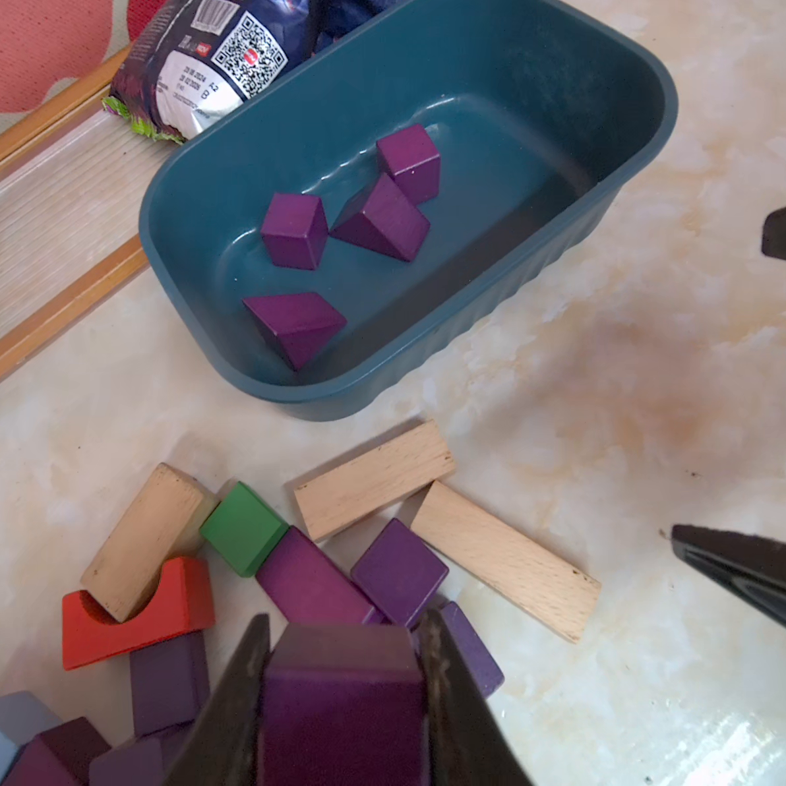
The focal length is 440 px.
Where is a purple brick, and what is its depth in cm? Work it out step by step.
Position in the image: (345, 694)
Endpoints: (261, 704), (424, 704)
Size in pixels = 424 − 261 = 163 px
Real size ≈ 2.7 cm
Depth = focal length × real size / size in pixels = 440 × 2.7 / 163 = 7.3 cm
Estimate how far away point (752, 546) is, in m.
0.12
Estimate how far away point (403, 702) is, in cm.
7.3
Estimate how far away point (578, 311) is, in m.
0.24
